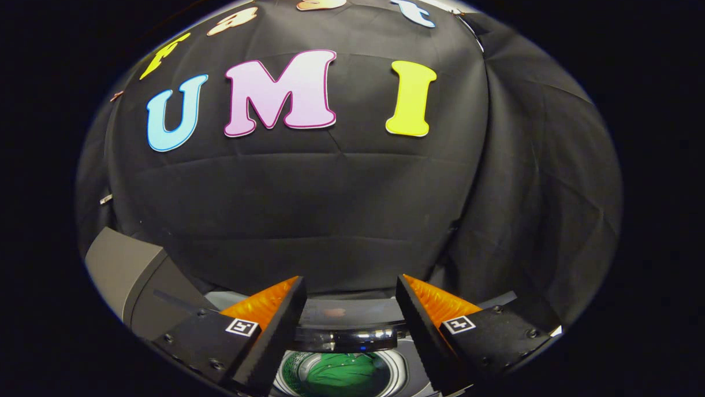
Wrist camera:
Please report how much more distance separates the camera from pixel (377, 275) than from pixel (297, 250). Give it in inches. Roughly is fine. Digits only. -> 4
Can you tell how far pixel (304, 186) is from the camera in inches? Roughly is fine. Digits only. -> 23
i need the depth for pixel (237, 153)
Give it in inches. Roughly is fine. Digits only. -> 20
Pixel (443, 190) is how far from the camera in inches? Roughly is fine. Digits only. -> 25
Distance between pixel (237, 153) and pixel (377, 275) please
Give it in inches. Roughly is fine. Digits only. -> 32
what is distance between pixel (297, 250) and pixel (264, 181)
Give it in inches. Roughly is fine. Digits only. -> 13
